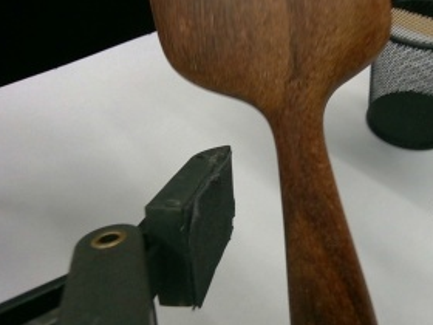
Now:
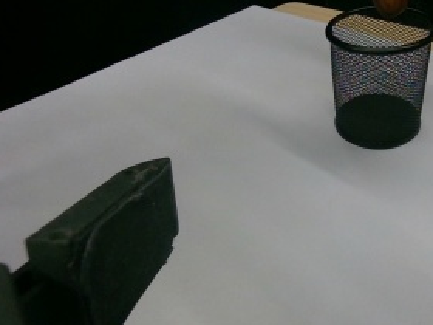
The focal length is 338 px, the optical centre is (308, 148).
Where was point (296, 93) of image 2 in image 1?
hidden
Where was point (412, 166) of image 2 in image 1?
out of view
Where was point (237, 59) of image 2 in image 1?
hidden
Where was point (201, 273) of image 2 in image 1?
[226, 270]
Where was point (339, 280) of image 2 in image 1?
[373, 288]
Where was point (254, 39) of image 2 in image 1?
hidden
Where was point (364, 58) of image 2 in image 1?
[410, 52]
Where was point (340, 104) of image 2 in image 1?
[375, 99]
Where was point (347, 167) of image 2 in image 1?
[378, 167]
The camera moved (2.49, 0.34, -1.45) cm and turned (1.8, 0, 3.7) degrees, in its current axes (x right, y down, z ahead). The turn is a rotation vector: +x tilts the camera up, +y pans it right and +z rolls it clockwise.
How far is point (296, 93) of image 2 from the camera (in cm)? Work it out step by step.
Match in image 1: hidden, so can't triangulate
Depth ≈ 38.6 cm
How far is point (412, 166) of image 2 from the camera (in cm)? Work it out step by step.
Match in image 1: out of view, so can't triangulate
Depth ≈ 28.3 cm
